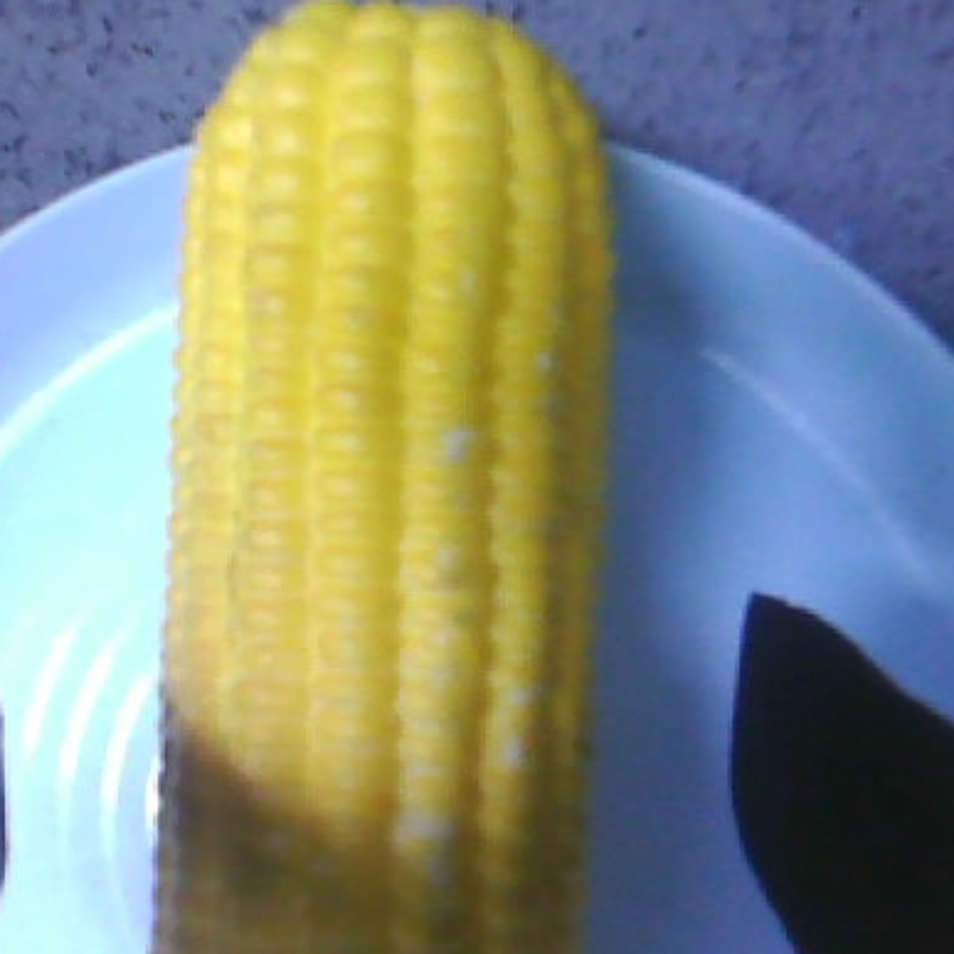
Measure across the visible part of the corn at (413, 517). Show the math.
Actual span ~ 4.6 cm
Opposite edges: (172, 507), (601, 525)
Span in pixels = sqrt((601 - 172)**2 + (525 - 507)**2) = 429 px
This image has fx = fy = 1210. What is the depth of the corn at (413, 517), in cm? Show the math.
Distance = focal length * actual span / span in pixels = 1210 * 4.6 / 429 = 13.0 cm
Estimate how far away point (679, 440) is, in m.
0.164
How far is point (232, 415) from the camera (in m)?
0.126
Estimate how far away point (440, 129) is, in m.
0.121
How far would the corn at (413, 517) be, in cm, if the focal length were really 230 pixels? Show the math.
Distance = focal length * actual span / span in pixels = 230 * 4.6 / 429 = 2.5 cm
